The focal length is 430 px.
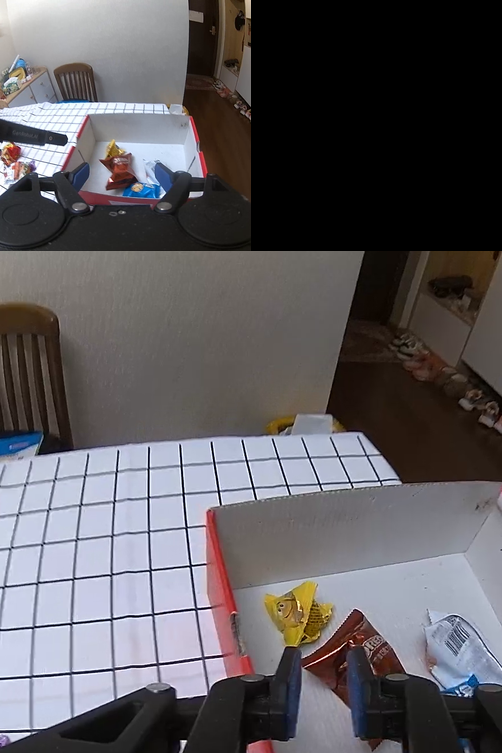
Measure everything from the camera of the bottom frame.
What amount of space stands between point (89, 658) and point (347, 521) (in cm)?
24.6

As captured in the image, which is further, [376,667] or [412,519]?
[412,519]

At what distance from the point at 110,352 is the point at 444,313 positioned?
2.16 meters

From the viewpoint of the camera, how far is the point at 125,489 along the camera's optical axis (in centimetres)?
46.2

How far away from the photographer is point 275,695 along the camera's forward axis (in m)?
0.10

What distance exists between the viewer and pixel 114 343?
1.06m

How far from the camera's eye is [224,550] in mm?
336

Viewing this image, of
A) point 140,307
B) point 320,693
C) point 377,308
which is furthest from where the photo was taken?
point 377,308

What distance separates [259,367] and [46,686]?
1081 millimetres

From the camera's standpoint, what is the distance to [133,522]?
43.0 centimetres

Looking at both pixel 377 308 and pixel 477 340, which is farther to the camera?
pixel 377 308

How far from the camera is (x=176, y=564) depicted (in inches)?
15.73

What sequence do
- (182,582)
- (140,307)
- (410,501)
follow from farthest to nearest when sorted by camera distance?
(140,307)
(182,582)
(410,501)

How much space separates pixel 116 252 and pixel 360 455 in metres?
0.81

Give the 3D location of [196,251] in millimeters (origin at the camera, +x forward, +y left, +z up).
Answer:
(933, 158, 624)

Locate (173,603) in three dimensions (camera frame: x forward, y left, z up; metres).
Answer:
(0.369, 0.070, -0.088)

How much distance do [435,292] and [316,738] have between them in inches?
114.39

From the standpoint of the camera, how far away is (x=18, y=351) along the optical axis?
3.028 feet

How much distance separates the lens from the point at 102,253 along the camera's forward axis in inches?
34.34

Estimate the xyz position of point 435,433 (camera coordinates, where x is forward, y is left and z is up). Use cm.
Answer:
(196.8, -89.9, 36.3)

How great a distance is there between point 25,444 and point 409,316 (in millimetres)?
2635

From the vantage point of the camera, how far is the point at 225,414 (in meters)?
1.31

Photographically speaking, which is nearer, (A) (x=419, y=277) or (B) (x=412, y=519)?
(B) (x=412, y=519)
